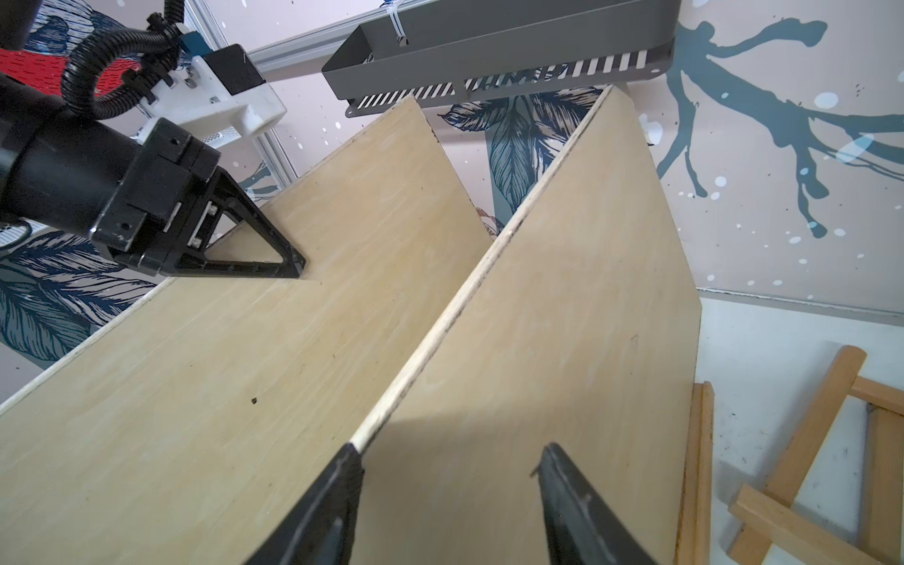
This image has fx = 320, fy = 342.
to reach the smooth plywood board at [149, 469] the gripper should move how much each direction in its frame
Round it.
18cm to the left, 9cm down, 6cm forward
